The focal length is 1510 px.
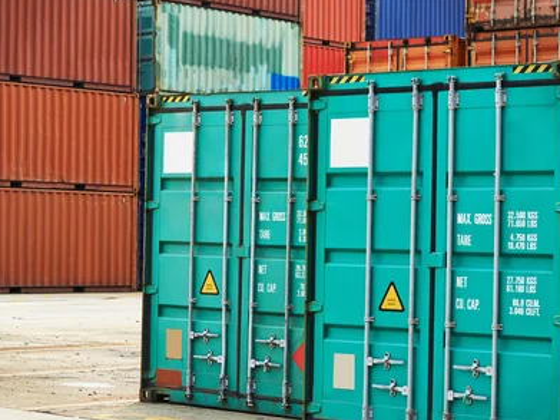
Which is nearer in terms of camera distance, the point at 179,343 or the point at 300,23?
the point at 179,343

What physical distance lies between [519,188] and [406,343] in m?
1.44

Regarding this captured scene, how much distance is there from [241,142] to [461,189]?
276 cm

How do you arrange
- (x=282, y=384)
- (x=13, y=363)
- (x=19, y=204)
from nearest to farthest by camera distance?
(x=282, y=384) → (x=13, y=363) → (x=19, y=204)

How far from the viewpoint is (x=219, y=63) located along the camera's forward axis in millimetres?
38206

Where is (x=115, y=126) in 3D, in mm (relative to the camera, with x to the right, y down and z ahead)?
(-4081, -2059, 37217)

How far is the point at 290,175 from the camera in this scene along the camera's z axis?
40.9 ft

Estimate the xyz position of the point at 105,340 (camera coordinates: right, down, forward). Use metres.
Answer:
(-2.43, 1.81, 20.90)

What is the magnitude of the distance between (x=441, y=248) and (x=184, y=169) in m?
3.32

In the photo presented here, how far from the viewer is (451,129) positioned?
35.0 feet

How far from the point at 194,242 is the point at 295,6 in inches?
1089

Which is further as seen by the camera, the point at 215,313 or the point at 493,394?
the point at 215,313

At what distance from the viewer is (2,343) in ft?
65.4

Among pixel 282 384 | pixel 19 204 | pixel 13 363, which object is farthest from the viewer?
pixel 19 204

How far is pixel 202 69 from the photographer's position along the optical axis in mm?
37728

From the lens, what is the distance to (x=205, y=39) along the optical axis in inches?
1488

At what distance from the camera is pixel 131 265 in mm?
37993

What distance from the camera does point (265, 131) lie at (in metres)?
12.7

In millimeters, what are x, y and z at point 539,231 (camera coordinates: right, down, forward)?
(1759, 146, 10263)

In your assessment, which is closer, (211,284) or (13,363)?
(211,284)

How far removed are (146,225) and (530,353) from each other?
442cm

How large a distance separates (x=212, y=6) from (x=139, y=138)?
3815 millimetres

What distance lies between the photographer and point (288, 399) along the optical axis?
12.6 metres
